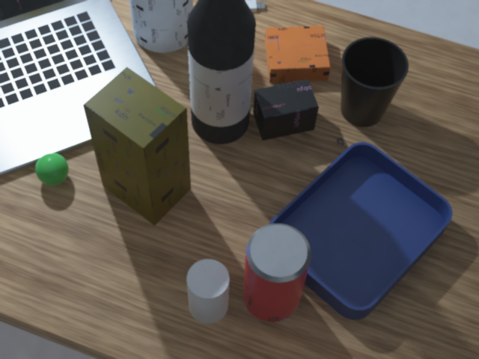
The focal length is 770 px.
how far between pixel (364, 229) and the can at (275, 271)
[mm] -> The 3D distance between pixel (364, 229) and the can at (275, 271) comes to 201mm.
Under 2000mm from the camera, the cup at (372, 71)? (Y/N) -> Y
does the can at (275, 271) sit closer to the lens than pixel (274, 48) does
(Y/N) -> Y
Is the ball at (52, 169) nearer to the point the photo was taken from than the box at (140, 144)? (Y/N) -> N
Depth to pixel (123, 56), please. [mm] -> Looking through the camera, pixel (123, 56) is about 1040mm away.
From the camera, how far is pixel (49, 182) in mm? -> In this image, the depth of pixel (49, 182) is roughly 925mm.
